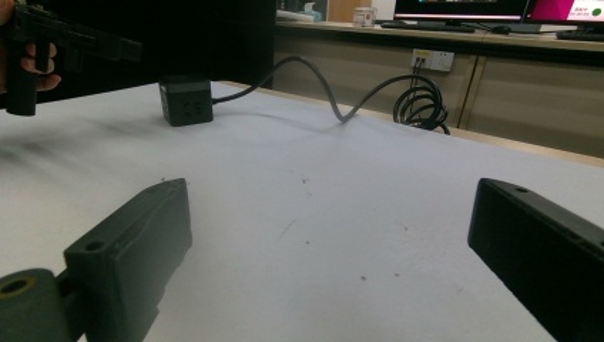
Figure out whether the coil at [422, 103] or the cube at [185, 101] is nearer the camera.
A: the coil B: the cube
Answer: B
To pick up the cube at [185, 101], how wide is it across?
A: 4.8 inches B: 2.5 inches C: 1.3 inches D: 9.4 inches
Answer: B
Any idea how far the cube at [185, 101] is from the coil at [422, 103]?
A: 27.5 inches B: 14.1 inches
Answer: B
